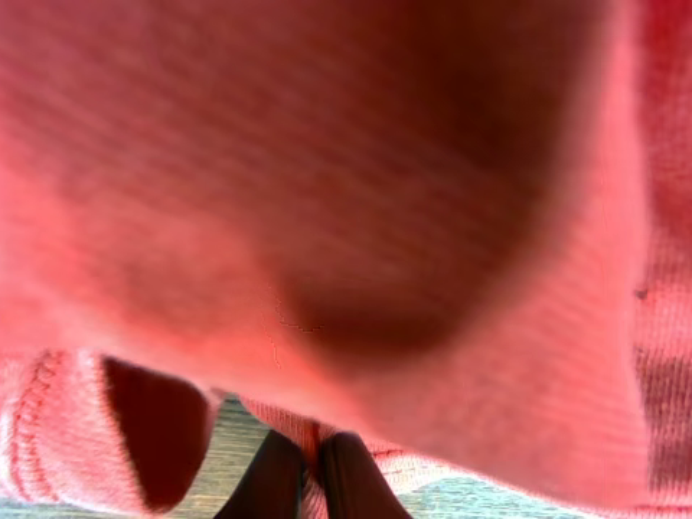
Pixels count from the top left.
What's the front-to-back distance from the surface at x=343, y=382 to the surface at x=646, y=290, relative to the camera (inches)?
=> About 1.2 inches further away.
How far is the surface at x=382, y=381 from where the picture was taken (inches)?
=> Estimated at 2.8 inches.
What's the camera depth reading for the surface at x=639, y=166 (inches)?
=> Around 3.3 inches.
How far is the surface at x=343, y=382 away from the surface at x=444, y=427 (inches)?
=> Straight line: 0.7 inches.
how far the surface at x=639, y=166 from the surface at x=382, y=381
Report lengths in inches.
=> ~2.3 inches
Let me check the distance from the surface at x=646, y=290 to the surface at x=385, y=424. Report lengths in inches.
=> Just about 2.6 inches.
